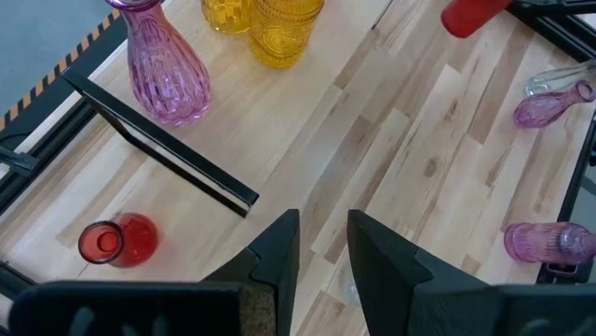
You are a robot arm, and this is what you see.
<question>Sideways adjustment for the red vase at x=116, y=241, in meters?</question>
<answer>Left by 0.203m.</answer>
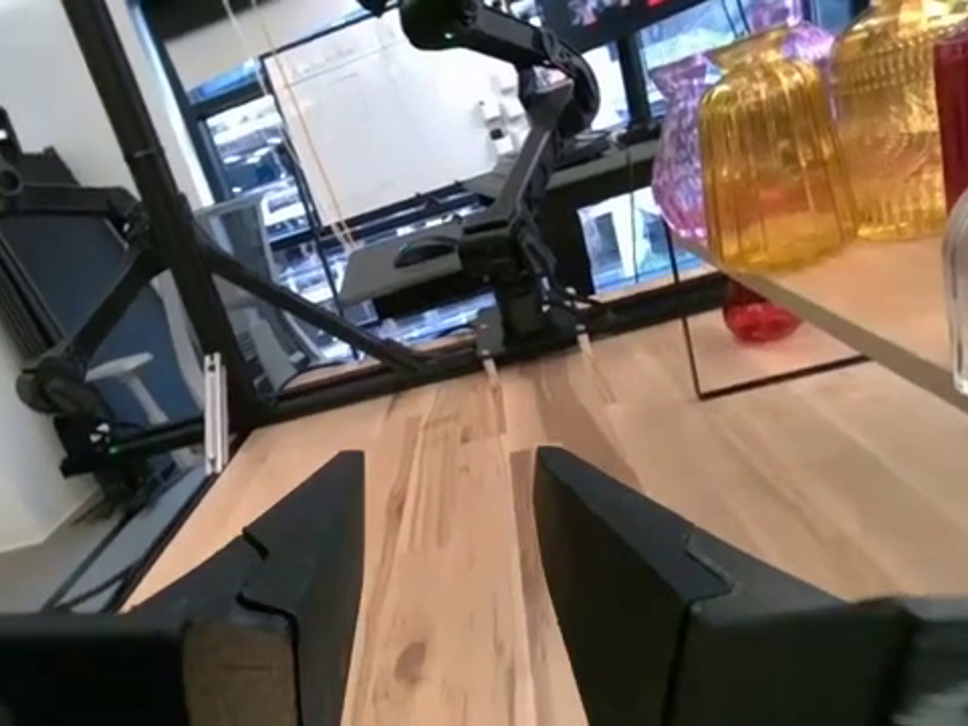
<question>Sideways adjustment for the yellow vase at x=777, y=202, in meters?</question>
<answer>Right by 0.168m.</answer>
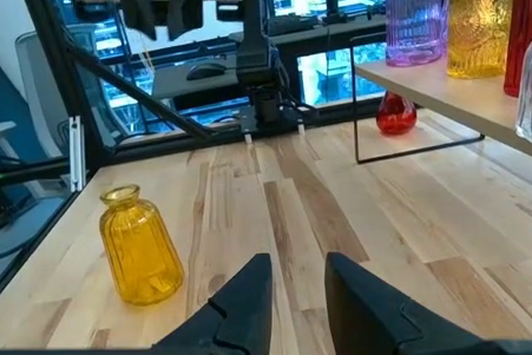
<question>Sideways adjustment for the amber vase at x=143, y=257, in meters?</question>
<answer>Left by 0.120m.</answer>
